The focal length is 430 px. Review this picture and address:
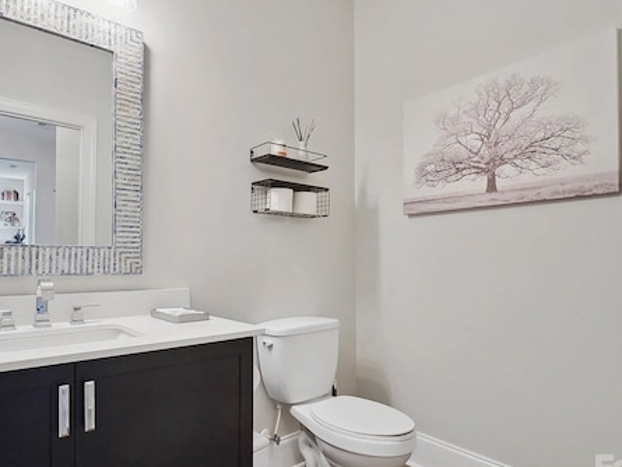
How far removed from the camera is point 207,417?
4.14ft

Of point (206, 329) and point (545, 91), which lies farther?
point (545, 91)

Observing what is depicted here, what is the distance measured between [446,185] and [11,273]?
1.87 m

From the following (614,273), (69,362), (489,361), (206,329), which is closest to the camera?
(69,362)

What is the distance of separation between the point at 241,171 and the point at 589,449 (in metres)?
1.85

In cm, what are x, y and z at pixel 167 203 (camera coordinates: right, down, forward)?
(-61, -13, 179)

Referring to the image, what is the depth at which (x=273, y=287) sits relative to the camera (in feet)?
7.13

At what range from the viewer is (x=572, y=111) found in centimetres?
175

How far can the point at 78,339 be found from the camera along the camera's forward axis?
139cm

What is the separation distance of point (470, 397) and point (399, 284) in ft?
2.14

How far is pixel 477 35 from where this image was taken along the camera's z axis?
208cm

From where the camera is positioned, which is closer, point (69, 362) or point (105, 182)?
point (69, 362)

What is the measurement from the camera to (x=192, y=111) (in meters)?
1.89

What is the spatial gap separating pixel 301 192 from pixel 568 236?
1189 millimetres

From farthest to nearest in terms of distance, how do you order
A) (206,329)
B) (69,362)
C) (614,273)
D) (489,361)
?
(489,361), (614,273), (206,329), (69,362)

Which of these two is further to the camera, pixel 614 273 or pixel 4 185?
pixel 614 273

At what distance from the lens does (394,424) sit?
1664 millimetres

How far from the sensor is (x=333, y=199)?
2.52m

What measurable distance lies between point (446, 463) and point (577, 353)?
2.77 ft

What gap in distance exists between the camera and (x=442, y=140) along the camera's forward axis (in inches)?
85.5

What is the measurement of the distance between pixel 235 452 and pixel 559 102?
179cm

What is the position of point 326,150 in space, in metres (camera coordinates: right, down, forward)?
(0.08, -0.48, 2.48)

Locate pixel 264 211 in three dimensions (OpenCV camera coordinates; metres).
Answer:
(-0.23, -0.11, 2.09)
